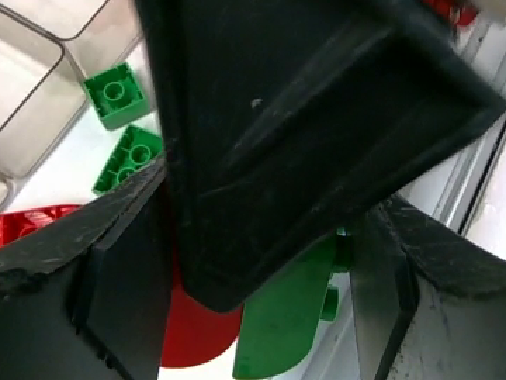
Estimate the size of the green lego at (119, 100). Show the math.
True span ~ 3.6 cm
Opposite edges: (105, 72), (129, 121)
Apparent span = sqrt((129 - 105)**2 + (121 - 72)**2) = 55 px
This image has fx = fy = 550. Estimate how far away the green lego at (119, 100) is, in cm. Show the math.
Depth = focal length * true span / apparent span = 550 * 3.6 / 55 = 36.0 cm
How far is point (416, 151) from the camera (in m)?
0.093
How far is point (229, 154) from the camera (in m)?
0.101
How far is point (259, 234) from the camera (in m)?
0.107
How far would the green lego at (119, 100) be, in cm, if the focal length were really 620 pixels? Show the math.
Depth = focal length * true span / apparent span = 620 * 3.6 / 55 = 40.6 cm
